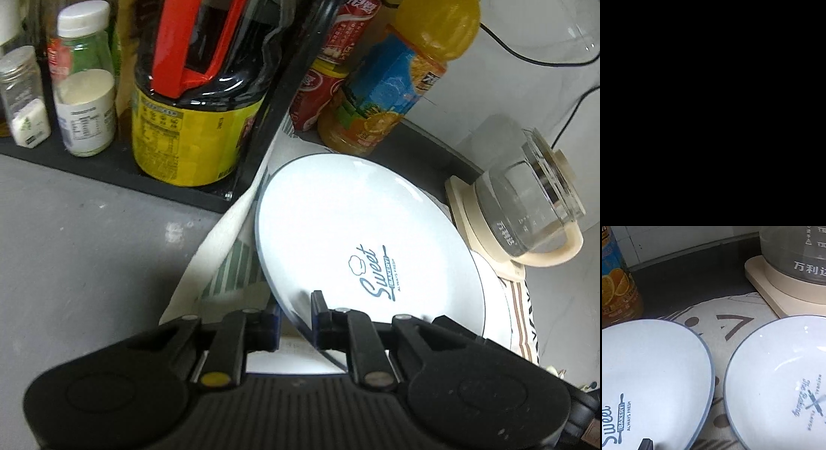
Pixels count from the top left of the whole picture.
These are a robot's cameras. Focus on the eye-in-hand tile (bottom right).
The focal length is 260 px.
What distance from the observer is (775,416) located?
8.76 inches

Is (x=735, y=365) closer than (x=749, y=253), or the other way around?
(x=735, y=365)

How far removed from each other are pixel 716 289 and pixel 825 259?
162mm

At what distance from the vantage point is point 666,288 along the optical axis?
373 millimetres

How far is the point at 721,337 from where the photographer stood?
299 mm

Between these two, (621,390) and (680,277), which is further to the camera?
(680,277)

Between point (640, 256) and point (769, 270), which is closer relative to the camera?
point (769, 270)

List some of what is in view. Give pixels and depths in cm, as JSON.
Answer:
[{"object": "patterned cloth", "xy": [729, 324], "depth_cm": 30.7}]

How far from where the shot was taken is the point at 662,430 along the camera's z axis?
0.16 meters

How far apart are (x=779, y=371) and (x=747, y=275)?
0.549 ft

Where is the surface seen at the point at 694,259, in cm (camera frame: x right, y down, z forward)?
(-2.6, -11.9, 38.3)

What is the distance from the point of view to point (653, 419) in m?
0.17

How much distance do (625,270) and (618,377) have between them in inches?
6.34

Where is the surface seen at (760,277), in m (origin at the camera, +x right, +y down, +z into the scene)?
(0.064, -0.082, 0.340)

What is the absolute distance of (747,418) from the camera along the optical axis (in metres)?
0.21

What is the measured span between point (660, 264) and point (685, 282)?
0.05 meters

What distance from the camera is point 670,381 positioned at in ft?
0.60

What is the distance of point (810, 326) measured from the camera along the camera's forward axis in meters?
0.26
